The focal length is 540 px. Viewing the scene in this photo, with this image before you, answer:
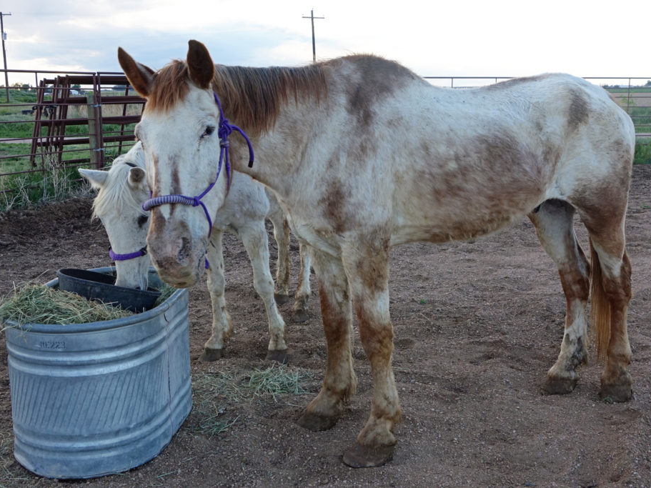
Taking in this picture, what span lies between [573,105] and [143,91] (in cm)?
242

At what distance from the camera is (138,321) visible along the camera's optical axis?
2565mm

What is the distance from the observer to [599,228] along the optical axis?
332cm

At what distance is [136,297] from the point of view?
292 cm

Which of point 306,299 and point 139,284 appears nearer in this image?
point 139,284

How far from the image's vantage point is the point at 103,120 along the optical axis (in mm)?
10526

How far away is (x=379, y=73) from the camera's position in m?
2.86

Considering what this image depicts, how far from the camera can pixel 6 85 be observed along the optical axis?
9140 mm

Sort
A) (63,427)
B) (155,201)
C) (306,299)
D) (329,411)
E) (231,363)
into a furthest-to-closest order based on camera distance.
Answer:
1. (306,299)
2. (231,363)
3. (329,411)
4. (63,427)
5. (155,201)

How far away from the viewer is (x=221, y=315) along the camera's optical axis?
13.8 feet

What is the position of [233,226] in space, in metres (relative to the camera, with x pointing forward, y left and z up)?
(4.16, 0.71, 0.13)

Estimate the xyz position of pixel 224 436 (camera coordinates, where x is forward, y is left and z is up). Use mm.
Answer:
(3027, 561, -1072)

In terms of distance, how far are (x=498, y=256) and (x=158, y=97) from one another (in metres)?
5.11

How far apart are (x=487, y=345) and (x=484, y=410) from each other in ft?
3.31

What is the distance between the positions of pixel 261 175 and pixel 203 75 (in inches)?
23.8

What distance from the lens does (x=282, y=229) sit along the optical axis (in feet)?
18.1

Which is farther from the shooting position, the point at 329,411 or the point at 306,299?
the point at 306,299

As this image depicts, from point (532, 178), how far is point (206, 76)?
189cm

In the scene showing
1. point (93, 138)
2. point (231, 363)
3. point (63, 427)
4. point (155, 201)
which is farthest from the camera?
point (93, 138)

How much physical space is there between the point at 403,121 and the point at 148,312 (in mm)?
1586

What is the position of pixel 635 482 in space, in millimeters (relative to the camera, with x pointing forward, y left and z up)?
(2458, -1436, -1105)

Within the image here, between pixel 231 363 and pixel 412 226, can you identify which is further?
pixel 231 363

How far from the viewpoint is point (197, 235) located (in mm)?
2199
